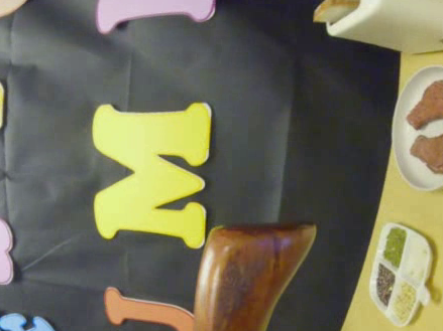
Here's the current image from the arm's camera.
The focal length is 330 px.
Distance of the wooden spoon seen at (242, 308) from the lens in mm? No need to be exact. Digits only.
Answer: 75
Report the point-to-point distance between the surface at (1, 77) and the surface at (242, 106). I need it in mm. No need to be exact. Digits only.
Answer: 711
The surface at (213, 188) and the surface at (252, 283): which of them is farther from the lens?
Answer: surface at (213, 188)
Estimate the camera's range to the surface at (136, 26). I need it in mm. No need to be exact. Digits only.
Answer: 699
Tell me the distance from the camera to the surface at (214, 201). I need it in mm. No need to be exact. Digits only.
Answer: 729
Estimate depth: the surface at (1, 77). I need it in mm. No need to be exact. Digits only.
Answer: 765
